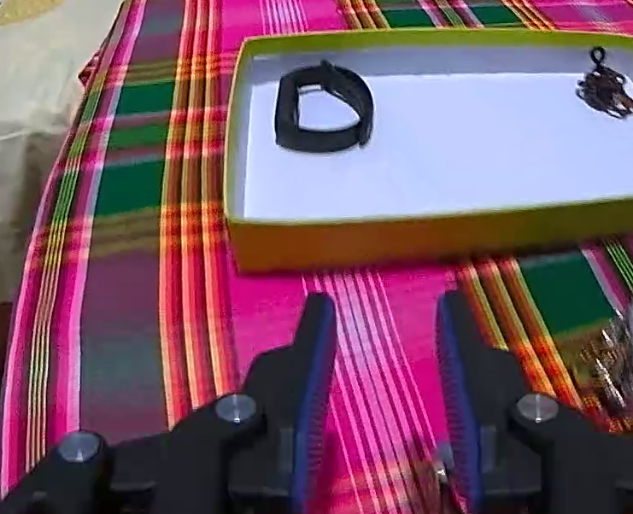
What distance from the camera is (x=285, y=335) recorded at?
21.3cm

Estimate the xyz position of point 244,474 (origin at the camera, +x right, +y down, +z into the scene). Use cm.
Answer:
(-1.1, 3.3, 7.5)

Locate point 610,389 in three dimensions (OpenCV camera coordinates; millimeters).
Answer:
(113, 57, 181)

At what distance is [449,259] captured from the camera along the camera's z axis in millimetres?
232

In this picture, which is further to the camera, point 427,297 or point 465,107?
point 465,107

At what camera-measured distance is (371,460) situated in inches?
7.11

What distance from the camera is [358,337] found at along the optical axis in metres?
0.21

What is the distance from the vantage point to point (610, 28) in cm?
36.9

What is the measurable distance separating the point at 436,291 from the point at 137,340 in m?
0.13

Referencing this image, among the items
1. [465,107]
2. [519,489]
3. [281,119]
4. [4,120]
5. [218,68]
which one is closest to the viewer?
[519,489]

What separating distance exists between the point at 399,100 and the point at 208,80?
124 millimetres

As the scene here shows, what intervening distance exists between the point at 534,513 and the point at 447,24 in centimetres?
37.5

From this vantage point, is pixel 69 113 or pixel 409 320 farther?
pixel 69 113

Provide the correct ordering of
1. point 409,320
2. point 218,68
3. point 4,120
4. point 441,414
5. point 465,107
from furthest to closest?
1. point 4,120
2. point 218,68
3. point 465,107
4. point 409,320
5. point 441,414

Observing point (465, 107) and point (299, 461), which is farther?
point (465, 107)

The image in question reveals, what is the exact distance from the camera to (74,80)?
1.485 ft

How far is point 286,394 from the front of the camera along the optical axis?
92 millimetres

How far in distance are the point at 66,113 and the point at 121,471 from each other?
45.0 centimetres

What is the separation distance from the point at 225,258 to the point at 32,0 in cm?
59.5

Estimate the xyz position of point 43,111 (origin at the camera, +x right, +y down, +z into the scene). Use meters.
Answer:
(-0.263, -0.126, 0.437)

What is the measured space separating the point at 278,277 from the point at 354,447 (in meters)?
0.08

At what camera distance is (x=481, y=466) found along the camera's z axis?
7.3cm

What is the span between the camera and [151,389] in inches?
7.77
